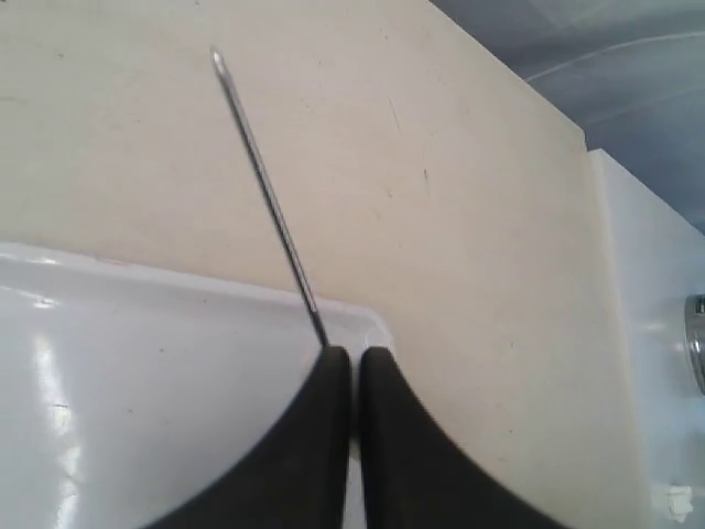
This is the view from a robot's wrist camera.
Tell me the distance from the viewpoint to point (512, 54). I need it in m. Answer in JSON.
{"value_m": 0.783}
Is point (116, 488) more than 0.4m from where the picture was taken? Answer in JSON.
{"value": false}
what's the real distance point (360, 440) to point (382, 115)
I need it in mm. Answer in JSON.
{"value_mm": 349}
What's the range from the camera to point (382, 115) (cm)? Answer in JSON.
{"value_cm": 42.3}
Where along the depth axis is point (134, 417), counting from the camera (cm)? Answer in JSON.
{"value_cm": 22.9}
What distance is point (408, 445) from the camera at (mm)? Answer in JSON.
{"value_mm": 78}
